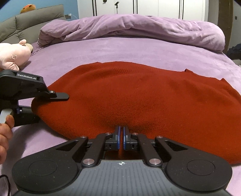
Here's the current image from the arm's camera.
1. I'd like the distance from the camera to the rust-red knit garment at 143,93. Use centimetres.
18 centimetres.
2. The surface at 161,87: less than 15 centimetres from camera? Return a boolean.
False
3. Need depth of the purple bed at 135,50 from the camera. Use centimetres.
44 centimetres.
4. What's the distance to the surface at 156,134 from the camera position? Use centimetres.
13 centimetres.
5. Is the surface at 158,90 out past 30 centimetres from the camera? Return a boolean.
False
